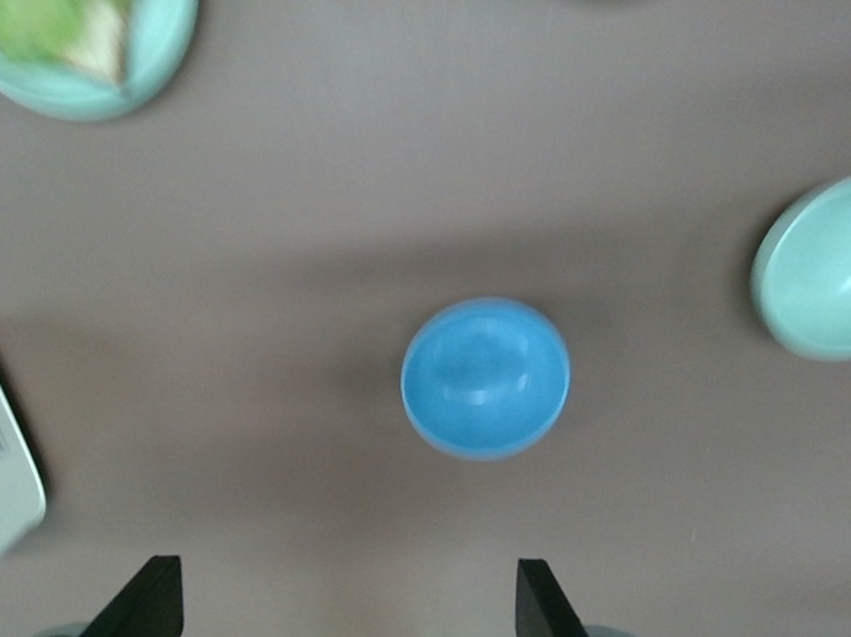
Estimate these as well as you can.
Question: How far in front of the tool tip does the blue bowl near (486, 368) sit along the approach axis, ignoring sideways offset (mm)?
Answer: Around 332 mm forward.

Question: Would you say the end effector should go up or down, in its camera view, to point directly at the blue bowl near (486, 368)?
Answer: It's up.

Question: Looking at this frame, should the TCP go left to align with the blue bowl near (486, 368)?
Answer: Nope.

